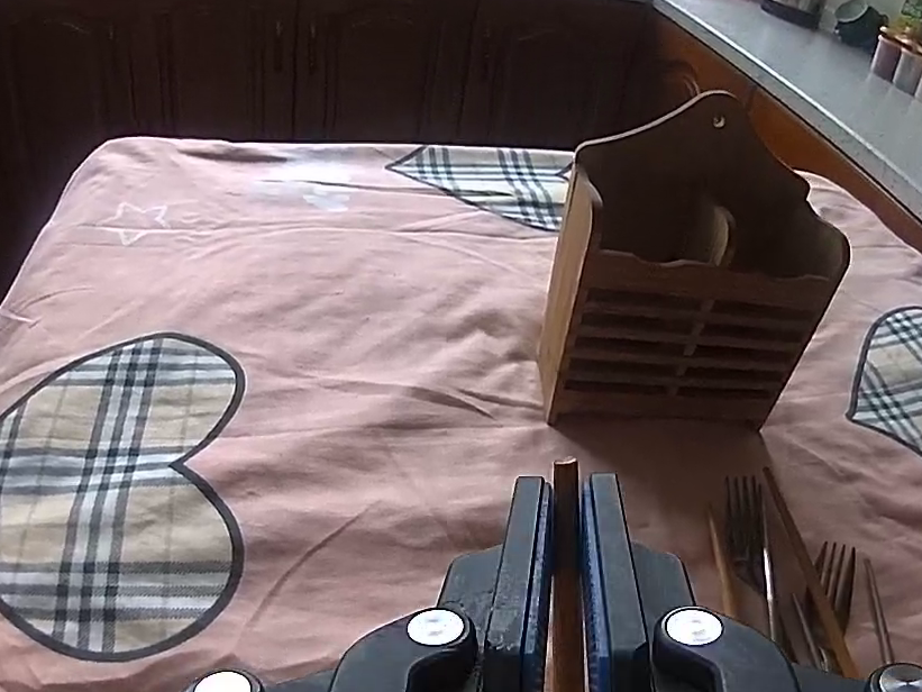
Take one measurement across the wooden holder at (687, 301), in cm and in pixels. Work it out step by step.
Actual size ≈ 18.8 cm
Edges: (691, 420), (701, 93)
Size in pixels = √((701 − 691)² + (420 − 93)²) = 327 px
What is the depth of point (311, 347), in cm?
39.8
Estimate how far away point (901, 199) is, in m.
0.73
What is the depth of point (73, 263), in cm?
40.1
